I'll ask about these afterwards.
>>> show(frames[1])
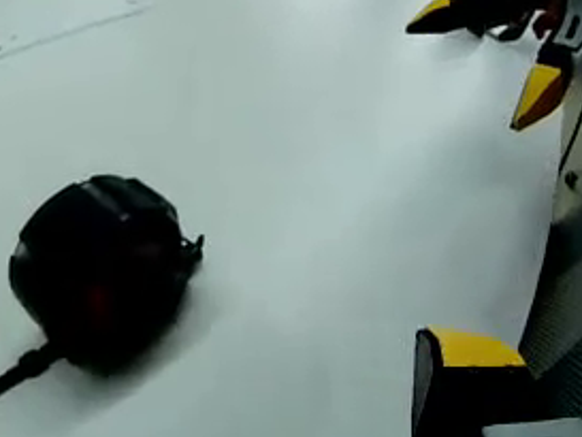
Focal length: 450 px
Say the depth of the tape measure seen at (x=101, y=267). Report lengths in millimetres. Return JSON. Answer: {"answer_mm": 172}
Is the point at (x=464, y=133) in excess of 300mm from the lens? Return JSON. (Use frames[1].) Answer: {"answer": true}
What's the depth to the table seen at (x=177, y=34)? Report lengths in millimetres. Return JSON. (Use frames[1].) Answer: {"answer_mm": 528}
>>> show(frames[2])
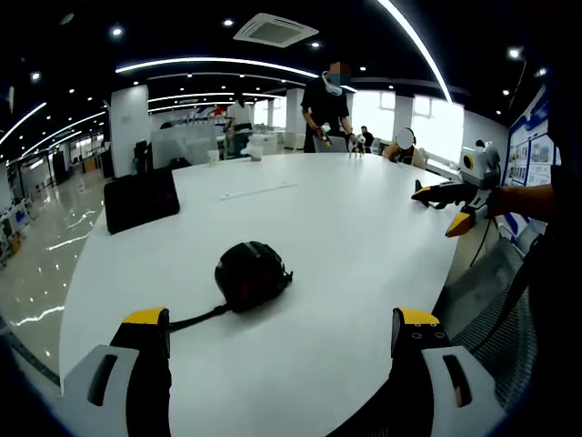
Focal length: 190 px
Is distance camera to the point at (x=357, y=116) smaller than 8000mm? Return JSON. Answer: {"answer": true}
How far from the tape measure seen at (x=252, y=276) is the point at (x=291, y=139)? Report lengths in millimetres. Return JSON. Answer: {"answer_mm": 6291}
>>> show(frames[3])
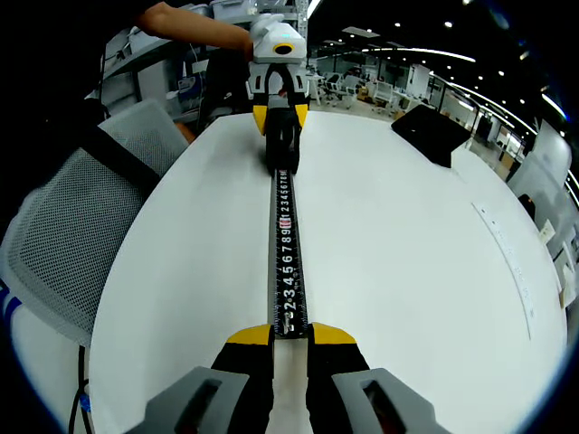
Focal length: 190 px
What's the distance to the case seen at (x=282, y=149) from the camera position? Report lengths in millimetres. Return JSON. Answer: {"answer_mm": 232}
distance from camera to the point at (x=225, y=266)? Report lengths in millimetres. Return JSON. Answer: {"answer_mm": 162}
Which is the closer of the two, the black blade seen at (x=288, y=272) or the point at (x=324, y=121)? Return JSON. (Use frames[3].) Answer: {"answer": "black blade seen at (x=288, y=272)"}
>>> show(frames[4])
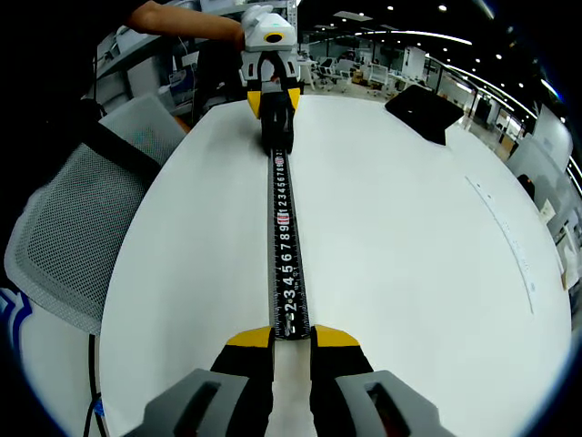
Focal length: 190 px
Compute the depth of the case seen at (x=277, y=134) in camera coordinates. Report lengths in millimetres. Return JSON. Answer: {"answer_mm": 236}
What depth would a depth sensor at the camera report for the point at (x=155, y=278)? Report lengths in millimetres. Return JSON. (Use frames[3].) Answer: {"answer_mm": 147}
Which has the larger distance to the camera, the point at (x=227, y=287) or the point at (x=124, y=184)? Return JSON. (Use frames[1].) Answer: {"answer": "point at (x=227, y=287)"}
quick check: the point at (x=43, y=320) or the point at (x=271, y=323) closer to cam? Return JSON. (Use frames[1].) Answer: {"answer": "point at (x=43, y=320)"}
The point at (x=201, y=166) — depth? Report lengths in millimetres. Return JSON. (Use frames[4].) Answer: {"answer_mm": 257}
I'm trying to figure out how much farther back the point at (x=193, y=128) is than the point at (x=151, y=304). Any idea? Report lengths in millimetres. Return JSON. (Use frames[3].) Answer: {"answer_mm": 805}
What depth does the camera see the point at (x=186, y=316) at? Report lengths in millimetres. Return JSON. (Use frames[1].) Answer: {"answer_mm": 250}
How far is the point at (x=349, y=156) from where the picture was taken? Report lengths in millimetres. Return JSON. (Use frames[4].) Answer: {"answer_mm": 265}
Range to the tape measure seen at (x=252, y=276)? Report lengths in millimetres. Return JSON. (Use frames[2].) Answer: {"answer_mm": 209}
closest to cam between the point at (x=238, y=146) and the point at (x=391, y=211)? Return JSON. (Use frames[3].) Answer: {"answer": "point at (x=391, y=211)"}
